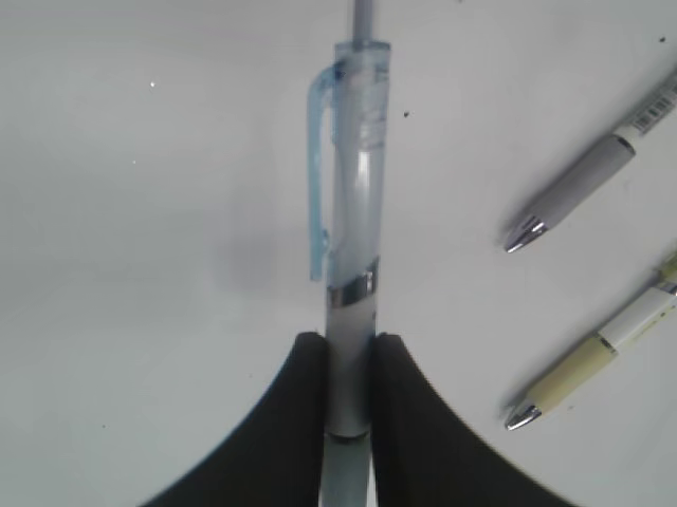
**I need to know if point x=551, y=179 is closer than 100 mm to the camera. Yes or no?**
No

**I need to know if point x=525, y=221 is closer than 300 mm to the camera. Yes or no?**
Yes

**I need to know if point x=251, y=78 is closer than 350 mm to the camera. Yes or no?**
Yes

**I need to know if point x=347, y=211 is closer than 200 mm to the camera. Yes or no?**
Yes

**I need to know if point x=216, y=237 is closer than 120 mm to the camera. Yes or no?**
No

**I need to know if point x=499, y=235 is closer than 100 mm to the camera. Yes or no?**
No

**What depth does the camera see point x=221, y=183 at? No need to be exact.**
178 mm

